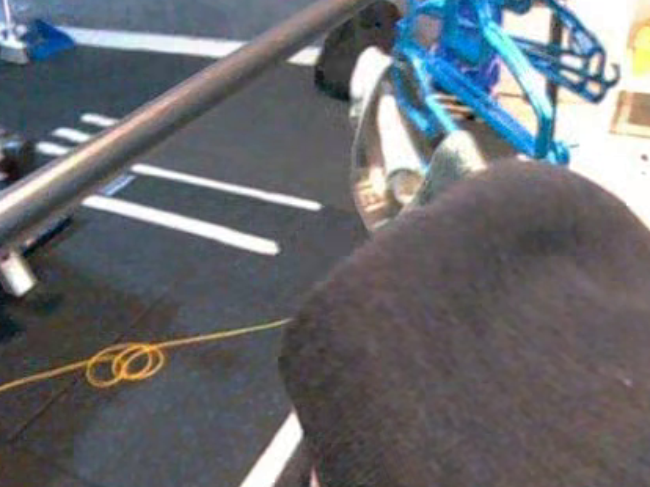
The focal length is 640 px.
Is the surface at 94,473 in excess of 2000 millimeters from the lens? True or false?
false
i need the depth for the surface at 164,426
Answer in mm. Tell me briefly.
Around 1209 millimeters.
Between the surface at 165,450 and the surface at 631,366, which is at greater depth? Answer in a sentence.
The surface at 165,450 is farther.
